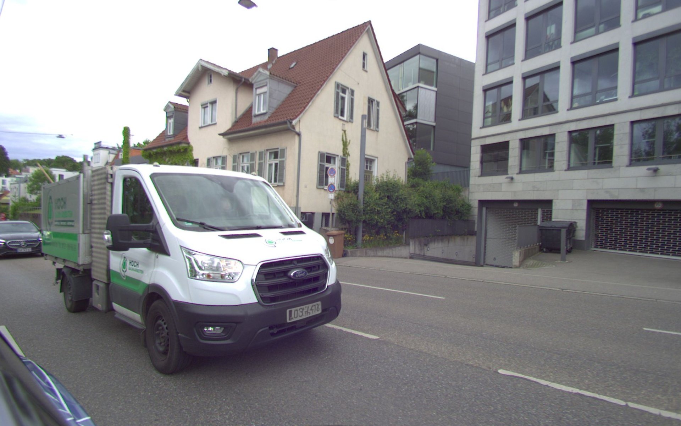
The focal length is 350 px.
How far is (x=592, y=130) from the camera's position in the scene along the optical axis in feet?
58.0

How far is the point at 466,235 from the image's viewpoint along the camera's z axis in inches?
924

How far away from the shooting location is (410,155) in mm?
24556

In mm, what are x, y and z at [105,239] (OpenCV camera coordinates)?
(-2925, 337, 4501)

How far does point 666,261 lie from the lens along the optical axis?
46.4 ft

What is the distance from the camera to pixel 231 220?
5.20 metres

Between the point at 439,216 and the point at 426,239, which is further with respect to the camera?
the point at 439,216

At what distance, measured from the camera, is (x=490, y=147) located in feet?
74.1

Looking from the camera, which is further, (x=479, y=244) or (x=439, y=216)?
(x=479, y=244)

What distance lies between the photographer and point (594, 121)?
17.4 m

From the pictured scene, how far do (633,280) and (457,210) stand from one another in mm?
13480

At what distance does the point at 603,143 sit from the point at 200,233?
20289 millimetres

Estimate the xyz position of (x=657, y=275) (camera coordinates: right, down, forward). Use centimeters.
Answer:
(967, 185, 1062)

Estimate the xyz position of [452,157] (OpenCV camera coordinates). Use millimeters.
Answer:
(11525, -5149, 34842)

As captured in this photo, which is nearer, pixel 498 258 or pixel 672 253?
pixel 672 253

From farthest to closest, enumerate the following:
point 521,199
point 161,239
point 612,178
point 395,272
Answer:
point 521,199
point 612,178
point 395,272
point 161,239

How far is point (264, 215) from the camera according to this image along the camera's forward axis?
572cm

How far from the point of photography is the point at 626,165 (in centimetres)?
1623

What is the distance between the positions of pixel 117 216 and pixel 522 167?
22479 millimetres

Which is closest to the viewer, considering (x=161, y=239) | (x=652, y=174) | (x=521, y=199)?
(x=161, y=239)

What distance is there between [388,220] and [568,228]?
8.16 meters

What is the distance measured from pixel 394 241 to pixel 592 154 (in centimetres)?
1083

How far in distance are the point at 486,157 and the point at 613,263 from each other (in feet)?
38.9
